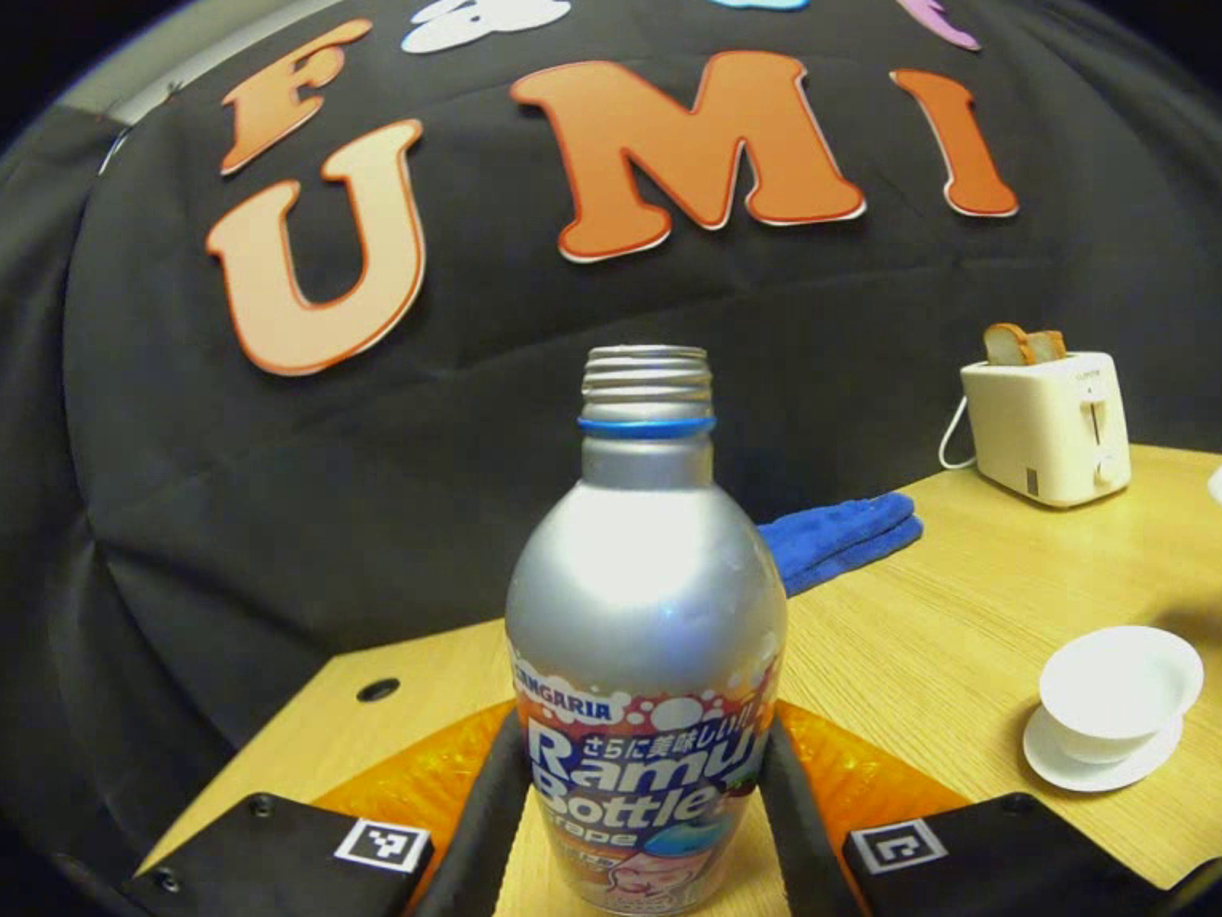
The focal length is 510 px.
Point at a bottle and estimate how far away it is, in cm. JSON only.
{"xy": [642, 603], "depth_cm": 8.8}
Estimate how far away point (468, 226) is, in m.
0.42
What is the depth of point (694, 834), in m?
0.11
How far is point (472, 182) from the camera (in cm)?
40.1
